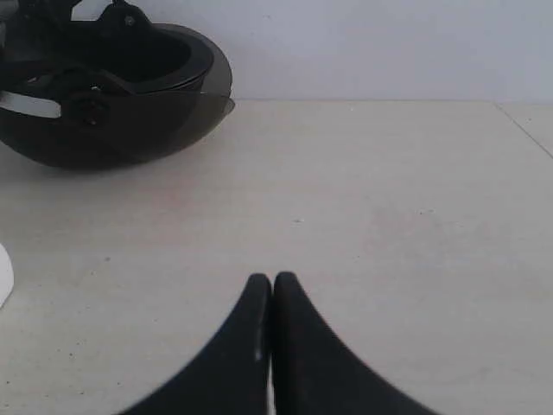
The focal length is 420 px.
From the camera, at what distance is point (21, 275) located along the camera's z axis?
0.350 meters

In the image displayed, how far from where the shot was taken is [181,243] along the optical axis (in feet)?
1.267

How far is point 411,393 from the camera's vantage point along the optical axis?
0.902 ft

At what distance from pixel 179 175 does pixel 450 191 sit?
0.298m

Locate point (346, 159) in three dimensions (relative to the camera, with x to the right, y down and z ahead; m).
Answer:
(0.086, -0.038, 0.515)

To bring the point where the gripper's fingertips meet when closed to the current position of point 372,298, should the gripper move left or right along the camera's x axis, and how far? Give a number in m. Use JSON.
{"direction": "right", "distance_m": 0.078}

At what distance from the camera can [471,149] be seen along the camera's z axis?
0.543m

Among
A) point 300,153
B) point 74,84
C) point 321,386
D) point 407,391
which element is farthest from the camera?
point 300,153

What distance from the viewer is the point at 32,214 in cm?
41.5

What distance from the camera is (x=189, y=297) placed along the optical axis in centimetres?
33.4

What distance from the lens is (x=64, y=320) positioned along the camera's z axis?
0.315m

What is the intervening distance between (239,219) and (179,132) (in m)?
0.120

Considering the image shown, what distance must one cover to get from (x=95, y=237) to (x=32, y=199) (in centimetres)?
10.0

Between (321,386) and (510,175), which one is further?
(510,175)

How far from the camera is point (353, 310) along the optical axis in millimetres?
328

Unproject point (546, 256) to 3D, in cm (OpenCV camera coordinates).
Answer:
(24.2, 5.9, 38.3)

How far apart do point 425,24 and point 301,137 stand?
240 millimetres

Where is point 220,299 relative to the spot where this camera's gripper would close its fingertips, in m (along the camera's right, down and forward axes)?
(-0.042, 0.053, 0.213)

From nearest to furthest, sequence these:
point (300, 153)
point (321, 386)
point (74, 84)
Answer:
point (321, 386), point (74, 84), point (300, 153)

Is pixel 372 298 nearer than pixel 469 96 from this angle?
Yes

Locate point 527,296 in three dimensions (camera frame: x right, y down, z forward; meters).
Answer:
(0.202, 0.085, 0.345)

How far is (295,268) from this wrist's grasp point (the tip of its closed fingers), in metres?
0.246

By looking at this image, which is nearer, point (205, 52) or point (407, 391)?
point (407, 391)

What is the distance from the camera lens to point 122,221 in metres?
0.409

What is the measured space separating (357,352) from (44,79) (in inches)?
13.81

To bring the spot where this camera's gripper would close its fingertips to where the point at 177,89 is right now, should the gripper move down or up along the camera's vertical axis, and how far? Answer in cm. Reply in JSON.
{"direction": "up", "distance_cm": 13.3}

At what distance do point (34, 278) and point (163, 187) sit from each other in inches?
6.03
